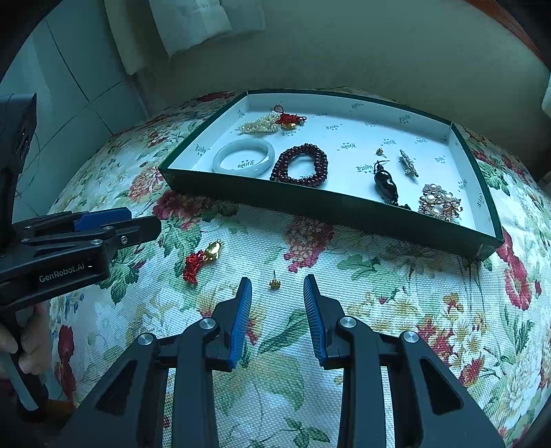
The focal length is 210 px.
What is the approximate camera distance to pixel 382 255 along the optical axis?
5.71 inches

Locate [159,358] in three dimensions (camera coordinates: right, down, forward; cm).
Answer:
(-4.5, 4.8, 6.0)

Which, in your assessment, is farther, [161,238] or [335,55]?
[335,55]

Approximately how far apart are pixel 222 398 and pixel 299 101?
358mm

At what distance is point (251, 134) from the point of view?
0.853ft

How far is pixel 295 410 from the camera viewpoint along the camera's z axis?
93 mm

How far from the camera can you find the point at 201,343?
0.214 feet

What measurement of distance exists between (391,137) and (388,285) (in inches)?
7.91

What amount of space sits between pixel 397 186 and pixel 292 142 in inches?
5.12

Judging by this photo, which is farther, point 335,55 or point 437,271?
point 335,55

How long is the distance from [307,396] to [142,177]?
1.018 ft

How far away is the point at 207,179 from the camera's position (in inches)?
6.77

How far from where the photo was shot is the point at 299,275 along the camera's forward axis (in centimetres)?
14.5

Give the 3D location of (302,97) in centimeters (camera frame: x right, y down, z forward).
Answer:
(3.8, -20.1, 27.1)

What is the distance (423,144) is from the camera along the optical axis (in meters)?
0.218

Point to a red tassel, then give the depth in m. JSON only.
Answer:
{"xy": [201, 260], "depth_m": 0.156}

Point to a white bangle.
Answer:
[243,159]

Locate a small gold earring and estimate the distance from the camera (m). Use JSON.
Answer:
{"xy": [274, 283], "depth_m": 0.140}

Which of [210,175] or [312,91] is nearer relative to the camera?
[210,175]

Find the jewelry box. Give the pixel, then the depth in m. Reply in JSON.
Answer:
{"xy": [310, 203], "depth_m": 0.154}

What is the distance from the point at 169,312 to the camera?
13.8 centimetres
